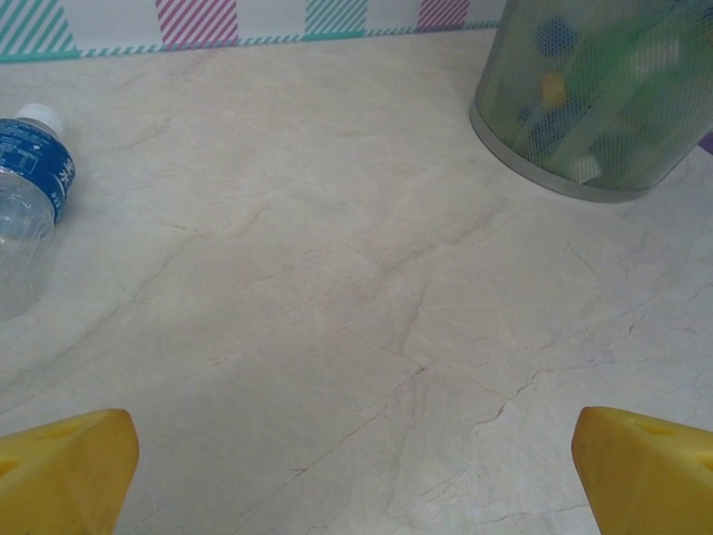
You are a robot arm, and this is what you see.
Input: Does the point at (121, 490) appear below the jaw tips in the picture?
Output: Yes.
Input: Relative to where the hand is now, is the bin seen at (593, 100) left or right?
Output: I'd say right.
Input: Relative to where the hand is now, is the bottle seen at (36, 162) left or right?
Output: I'd say left.
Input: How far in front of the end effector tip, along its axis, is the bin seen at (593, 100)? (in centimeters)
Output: Still 30.9 centimeters.
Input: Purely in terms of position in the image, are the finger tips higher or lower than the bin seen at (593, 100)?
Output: The finger tips are lower in the image.
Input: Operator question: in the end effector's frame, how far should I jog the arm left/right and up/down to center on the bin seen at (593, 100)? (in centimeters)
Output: Shift 19.8 centimeters to the right and 4.1 centimeters up.
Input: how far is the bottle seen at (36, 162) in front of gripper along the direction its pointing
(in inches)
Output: Looks like 7.9 inches.
